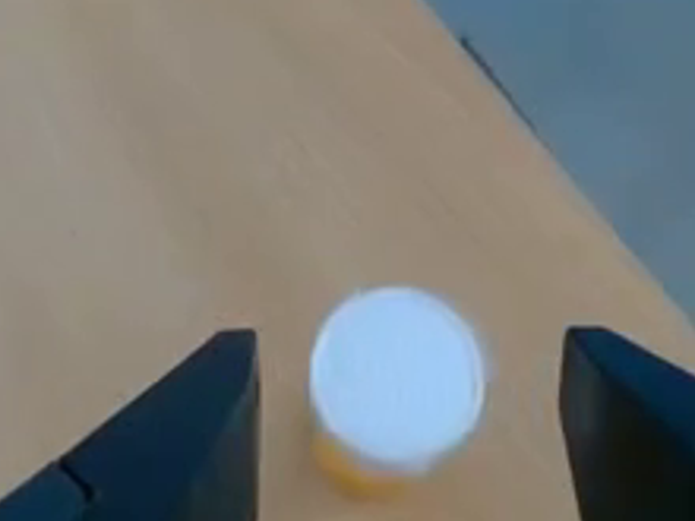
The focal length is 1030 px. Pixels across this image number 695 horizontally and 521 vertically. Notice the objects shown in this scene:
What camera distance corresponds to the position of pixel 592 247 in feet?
0.756

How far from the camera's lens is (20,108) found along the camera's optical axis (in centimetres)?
23.2

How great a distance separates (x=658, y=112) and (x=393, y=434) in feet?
4.354

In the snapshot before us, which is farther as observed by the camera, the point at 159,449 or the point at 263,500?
the point at 263,500

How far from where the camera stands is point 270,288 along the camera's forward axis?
22.2 cm

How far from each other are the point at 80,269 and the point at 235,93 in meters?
0.054

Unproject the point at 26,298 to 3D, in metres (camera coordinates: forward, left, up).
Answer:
(0.217, 0.068, -0.008)

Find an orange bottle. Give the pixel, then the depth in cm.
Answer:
[393,399], 15.1 cm

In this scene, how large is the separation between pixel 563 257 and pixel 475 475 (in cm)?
5.2

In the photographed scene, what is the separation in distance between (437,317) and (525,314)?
7.3cm

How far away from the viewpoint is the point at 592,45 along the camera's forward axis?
1.415m

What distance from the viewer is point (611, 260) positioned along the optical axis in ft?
0.753

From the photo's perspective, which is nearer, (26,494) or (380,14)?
(26,494)

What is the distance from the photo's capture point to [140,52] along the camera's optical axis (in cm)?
23.8

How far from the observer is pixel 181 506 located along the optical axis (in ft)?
0.229

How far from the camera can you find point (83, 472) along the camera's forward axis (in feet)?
0.241

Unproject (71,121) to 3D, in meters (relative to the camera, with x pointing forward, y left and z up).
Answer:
(0.231, 0.063, 0.032)

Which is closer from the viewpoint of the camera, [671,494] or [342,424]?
[671,494]
